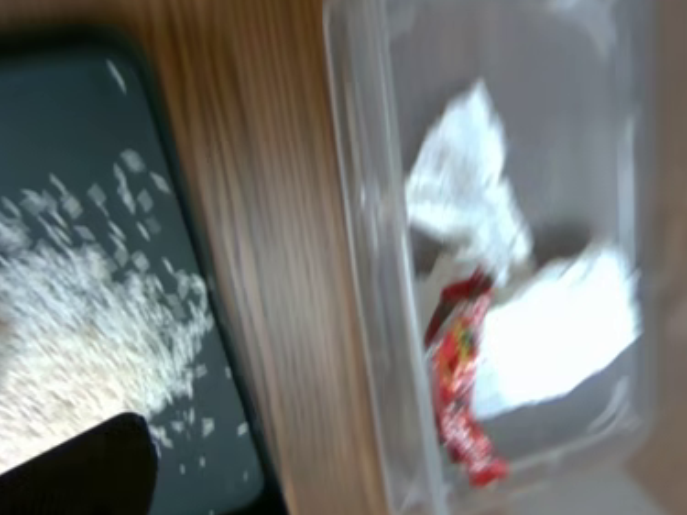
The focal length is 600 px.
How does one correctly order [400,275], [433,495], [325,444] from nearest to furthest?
1. [400,275]
2. [433,495]
3. [325,444]

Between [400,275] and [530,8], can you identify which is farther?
[530,8]

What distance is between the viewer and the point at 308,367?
34.3cm

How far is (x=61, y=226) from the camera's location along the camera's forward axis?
11.76 inches

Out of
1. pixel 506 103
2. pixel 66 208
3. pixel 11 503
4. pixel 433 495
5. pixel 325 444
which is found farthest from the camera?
pixel 325 444

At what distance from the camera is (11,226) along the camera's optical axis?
29.5 centimetres

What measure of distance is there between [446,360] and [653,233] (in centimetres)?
16.3

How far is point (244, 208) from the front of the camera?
315mm

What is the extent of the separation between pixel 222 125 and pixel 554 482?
302mm

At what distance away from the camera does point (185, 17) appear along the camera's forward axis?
289 millimetres

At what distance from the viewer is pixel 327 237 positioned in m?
0.33

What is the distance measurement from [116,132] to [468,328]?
194 mm

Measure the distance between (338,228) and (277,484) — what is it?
0.15 meters

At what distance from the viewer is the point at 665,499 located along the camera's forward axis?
0.33 meters

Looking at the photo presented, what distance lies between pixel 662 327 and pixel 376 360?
0.624 feet

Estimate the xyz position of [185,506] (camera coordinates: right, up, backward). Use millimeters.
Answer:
(-83, -135, -344)

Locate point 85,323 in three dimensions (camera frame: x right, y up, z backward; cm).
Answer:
(-12.2, -3.1, -31.1)

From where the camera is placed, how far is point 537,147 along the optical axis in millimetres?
334

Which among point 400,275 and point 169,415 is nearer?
point 400,275

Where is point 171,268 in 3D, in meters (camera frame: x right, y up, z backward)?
(-0.083, -0.005, -0.313)

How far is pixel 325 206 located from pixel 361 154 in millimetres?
34

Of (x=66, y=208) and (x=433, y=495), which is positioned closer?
(x=433, y=495)

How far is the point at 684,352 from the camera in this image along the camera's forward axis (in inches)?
13.50
